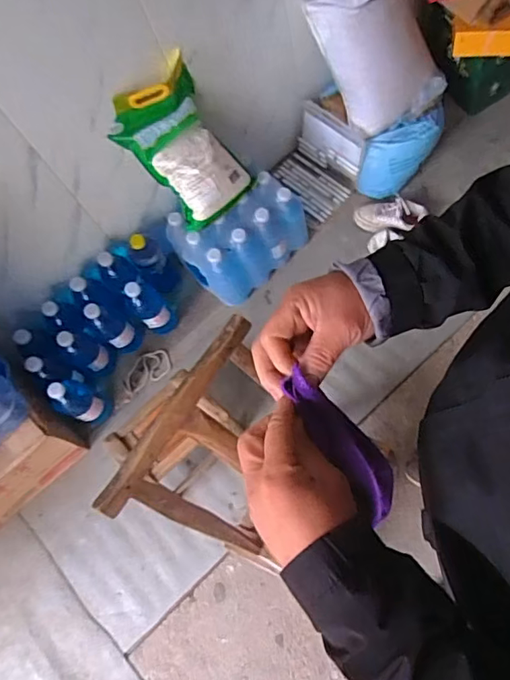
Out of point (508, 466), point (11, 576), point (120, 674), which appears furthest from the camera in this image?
point (11, 576)

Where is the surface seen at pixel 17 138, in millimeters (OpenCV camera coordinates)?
(-537, -471, 1335)

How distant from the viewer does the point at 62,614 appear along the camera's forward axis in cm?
154.2

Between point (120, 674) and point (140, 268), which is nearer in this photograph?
point (120, 674)

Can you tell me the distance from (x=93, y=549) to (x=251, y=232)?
3.382 feet

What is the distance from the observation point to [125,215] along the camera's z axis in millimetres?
1669

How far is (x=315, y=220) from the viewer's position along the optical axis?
183.1 centimetres

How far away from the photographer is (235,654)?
139.5cm

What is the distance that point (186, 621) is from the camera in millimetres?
1454

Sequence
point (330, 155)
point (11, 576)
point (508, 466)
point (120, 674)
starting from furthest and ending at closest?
1. point (330, 155)
2. point (11, 576)
3. point (120, 674)
4. point (508, 466)

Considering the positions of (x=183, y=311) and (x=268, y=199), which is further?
(x=183, y=311)

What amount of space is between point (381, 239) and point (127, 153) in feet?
2.647

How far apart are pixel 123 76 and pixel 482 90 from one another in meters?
1.228

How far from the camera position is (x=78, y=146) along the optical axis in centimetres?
142.9

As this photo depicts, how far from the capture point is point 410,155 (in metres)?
1.673

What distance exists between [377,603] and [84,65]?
4.374ft

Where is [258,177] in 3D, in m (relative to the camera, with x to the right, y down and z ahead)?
(0.025, -0.495, 1.624)

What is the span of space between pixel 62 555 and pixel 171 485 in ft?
1.241

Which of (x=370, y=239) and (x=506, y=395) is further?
(x=370, y=239)

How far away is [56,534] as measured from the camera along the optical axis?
64.88 inches

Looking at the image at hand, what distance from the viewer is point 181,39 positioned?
1.372 metres

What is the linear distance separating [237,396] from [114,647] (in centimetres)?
74.9

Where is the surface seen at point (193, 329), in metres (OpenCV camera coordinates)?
(-0.190, -0.037, 1.824)
